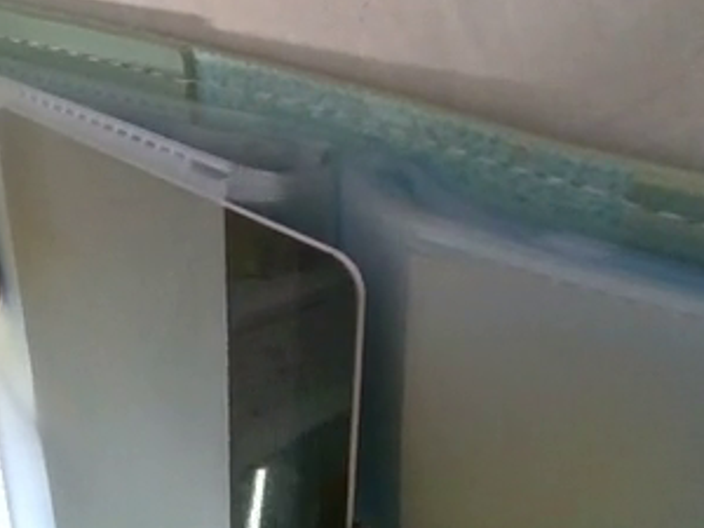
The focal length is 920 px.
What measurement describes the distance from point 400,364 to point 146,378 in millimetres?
38

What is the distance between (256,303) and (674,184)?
4.0 cm

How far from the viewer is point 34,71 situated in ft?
0.334

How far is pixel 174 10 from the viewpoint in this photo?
0.091 metres

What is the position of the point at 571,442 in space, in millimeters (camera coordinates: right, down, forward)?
(19, 16, 82)

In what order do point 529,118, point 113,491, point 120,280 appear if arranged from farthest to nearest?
point 113,491, point 120,280, point 529,118

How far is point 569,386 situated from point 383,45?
0.034 m

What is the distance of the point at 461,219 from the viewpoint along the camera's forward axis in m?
0.080

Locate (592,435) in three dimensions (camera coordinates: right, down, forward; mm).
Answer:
(21, 15, 81)

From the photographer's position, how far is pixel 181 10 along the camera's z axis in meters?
0.091

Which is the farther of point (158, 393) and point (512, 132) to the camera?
point (158, 393)

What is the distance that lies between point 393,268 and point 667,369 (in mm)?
24

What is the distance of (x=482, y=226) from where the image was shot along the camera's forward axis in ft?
0.260

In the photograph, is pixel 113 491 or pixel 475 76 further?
pixel 113 491

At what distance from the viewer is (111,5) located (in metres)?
0.095

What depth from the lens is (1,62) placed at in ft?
0.343

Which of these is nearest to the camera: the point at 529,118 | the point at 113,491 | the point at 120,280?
the point at 529,118

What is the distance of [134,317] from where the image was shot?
0.106 meters

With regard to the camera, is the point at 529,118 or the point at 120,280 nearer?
the point at 529,118

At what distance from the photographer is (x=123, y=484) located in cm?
12.4

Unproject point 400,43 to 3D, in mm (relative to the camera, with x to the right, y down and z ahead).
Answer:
(4, -19, 80)
